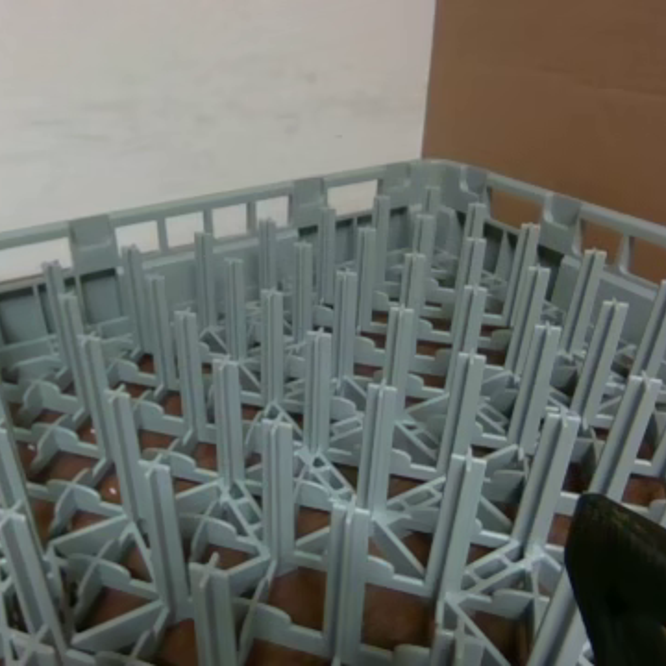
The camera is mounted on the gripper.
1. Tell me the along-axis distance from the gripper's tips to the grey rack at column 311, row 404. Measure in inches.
Looks like 8 inches.
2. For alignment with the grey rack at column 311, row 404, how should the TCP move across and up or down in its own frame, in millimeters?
Shift 25 millimeters to the right and 102 millimeters down.
